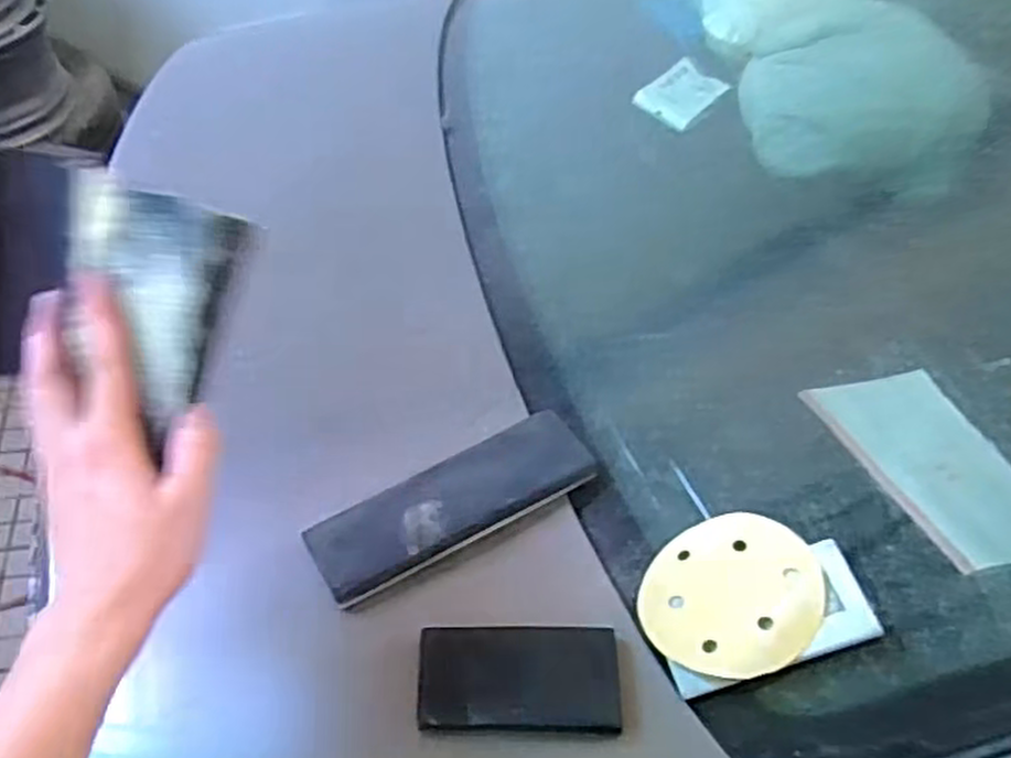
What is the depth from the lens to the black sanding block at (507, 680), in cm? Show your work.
Opposite edges: (418, 677), (620, 681)
Actual size parallel to the image plane ≈ 13.8 cm
Size in the image = sqrt((620 - 418)^2 + (681 - 677)^2) = 202 px
Focal length ≈ 840 px
Distance from the camera = focal length * actual size / size in the image = 840 * 13.8 / 202 = 57.4 cm
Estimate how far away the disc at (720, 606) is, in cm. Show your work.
Opposite edges: (636, 598), (826, 598)
Actual size parallel to the image plane ≈ 13.3 cm
Size in the image = 826 - 636 = 190 px
Distance from the camera = focal length * actual size / size in the image = 840 * 13.3 / 190 = 58.8 cm
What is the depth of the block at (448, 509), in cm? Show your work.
Opposite edges: (319, 573), (580, 441)
Actual size parallel to the image plane ≈ 23.4 cm
Size in the image = sqrt((580 - 319)^2 + (573 - 441)^2) = 292 px
Distance from the camera = focal length * actual size / size in the image = 840 * 23.4 / 292 = 67.3 cm
